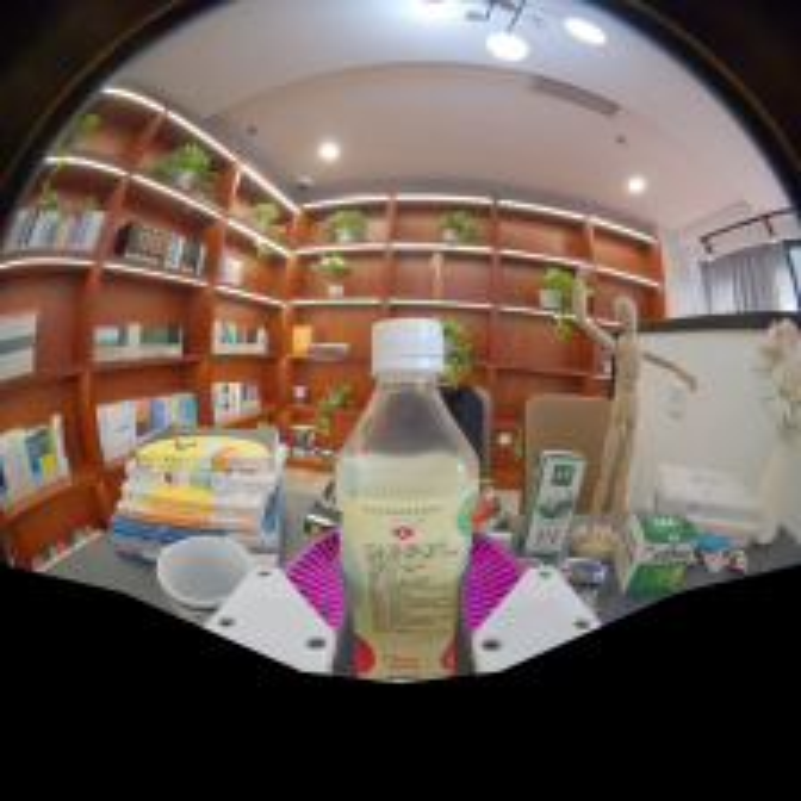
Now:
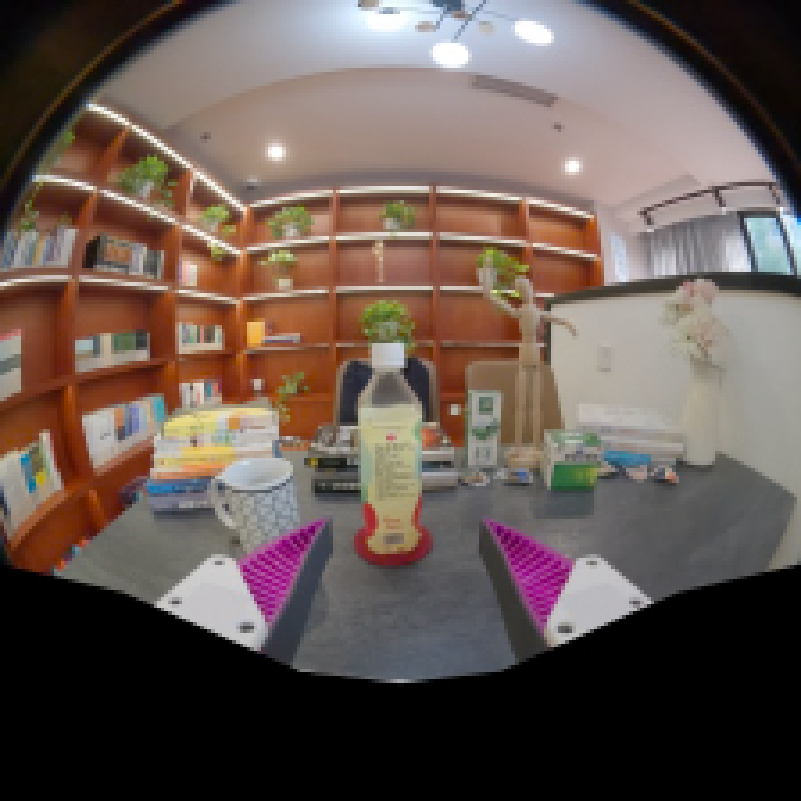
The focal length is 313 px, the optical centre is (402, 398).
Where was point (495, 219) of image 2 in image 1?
[558, 238]
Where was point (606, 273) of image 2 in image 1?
[668, 304]
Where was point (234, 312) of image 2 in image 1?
[280, 316]
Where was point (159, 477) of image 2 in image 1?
[125, 513]
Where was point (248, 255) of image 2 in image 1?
[298, 258]
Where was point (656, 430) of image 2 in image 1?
[739, 508]
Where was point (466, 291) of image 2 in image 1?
[527, 313]
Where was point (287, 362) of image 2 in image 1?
[333, 373]
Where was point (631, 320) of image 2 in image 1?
[708, 359]
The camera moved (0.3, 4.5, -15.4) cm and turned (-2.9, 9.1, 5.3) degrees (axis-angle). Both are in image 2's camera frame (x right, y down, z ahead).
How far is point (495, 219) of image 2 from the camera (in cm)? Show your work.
Same point in image 1: (558, 238)
Lens distortion: too large to triangulate
Depth ≈ 236.2 cm
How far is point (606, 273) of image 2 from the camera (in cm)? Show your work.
Same point in image 1: (668, 304)
Lens distortion: too large to triangulate
Depth ≈ 223.4 cm
